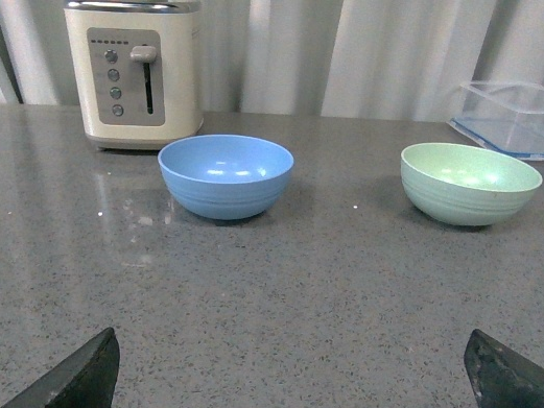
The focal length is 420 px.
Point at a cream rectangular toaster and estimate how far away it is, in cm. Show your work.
Location: (133, 73)
Edge pixels: (76, 76), (200, 71)
Apparent span = √((200 - 76)² + (76 - 71)²) = 124 px
Real span ≈ 15.5 cm
Depth = focal length · real span / apparent span = 420 · 15.5 / 124 = 52.5 cm
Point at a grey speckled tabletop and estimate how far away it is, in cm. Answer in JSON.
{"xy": [250, 314], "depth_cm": 30.4}
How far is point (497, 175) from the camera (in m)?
0.464
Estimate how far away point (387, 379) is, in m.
0.258
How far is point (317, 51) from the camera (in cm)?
74.6
